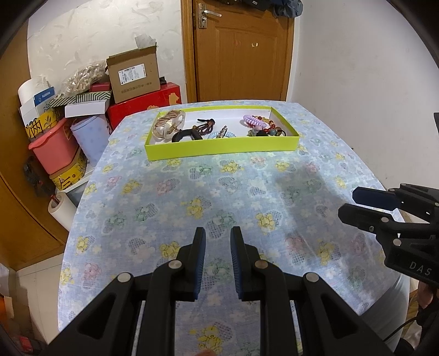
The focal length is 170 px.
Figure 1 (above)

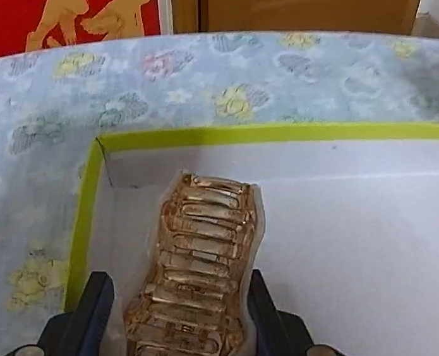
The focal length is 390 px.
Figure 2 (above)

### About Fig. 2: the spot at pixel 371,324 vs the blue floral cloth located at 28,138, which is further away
Farther: the blue floral cloth located at 28,138

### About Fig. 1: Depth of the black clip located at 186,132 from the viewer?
Estimated at 31.5 cm.

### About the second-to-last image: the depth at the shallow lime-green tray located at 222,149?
Roughly 28.0 cm from the viewpoint.

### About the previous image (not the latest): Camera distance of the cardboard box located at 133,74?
Somewhere near 59.0 cm.

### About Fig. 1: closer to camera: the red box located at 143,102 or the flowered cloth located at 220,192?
Should be the flowered cloth.

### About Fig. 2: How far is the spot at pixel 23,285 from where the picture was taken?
The spot at pixel 23,285 sits about 14.6 cm away.

